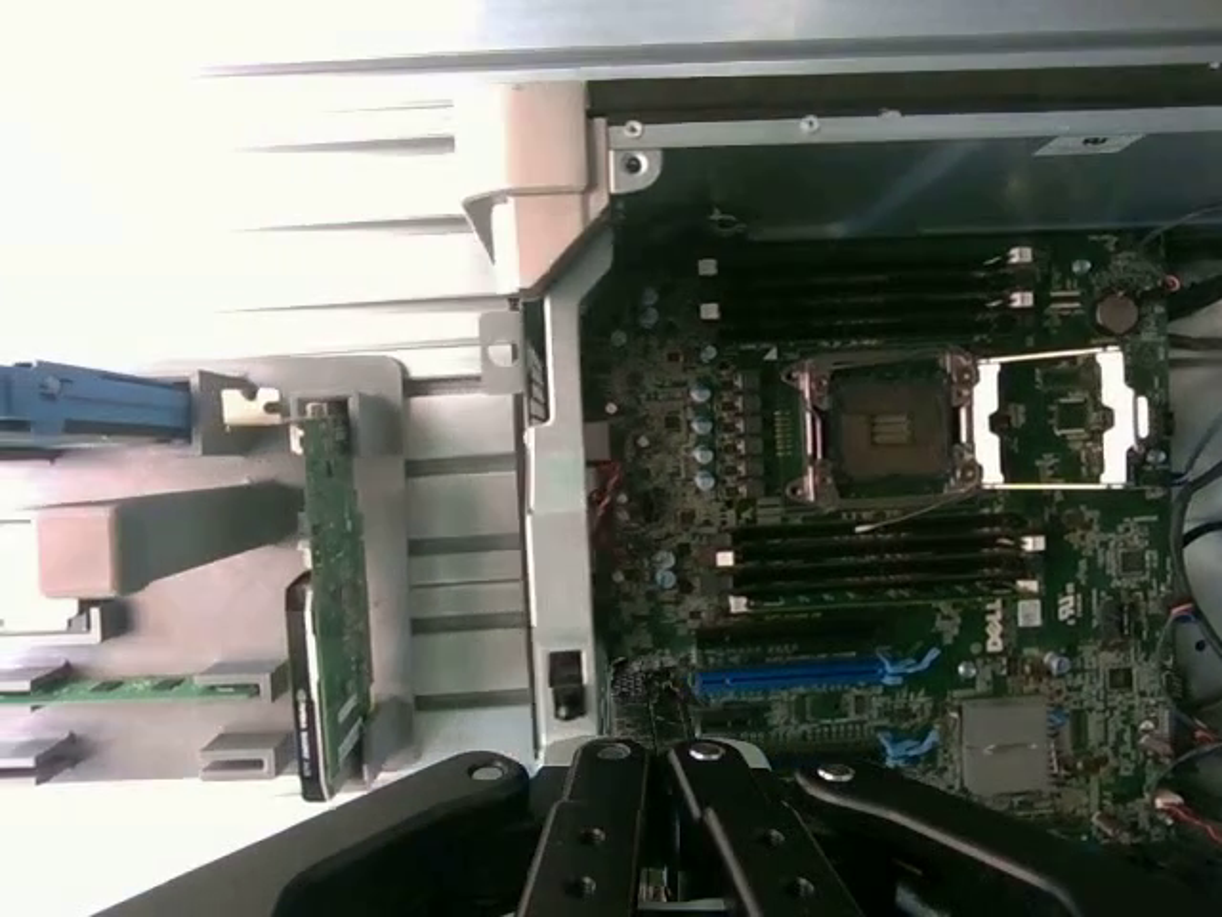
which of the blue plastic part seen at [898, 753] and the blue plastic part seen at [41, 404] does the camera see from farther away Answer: The blue plastic part seen at [898, 753]
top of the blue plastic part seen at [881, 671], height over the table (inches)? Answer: 1.2 inches
